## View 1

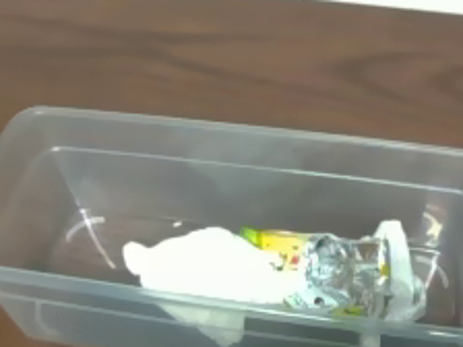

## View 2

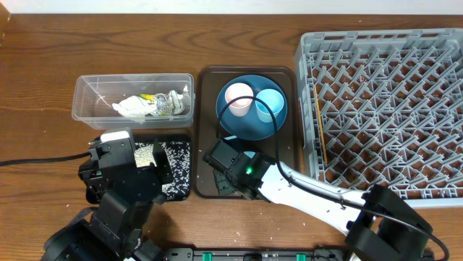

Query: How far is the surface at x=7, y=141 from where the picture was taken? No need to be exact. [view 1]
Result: 45 cm.
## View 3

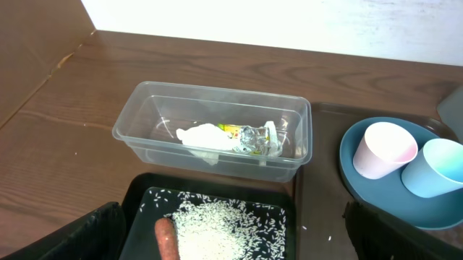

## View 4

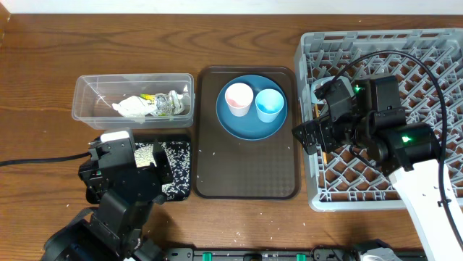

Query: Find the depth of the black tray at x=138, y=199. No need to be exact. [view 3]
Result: 40 cm.
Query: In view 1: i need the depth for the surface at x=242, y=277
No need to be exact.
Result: 43 cm.
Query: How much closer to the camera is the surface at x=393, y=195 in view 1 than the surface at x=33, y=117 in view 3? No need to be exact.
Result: 9 cm.
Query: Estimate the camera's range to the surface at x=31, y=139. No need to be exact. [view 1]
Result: 46 cm.
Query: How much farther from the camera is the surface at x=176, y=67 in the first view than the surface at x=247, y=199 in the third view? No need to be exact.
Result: 23 cm.
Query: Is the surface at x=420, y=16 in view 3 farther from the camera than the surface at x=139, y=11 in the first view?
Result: No.
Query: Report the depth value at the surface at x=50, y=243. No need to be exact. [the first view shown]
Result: 49 cm.
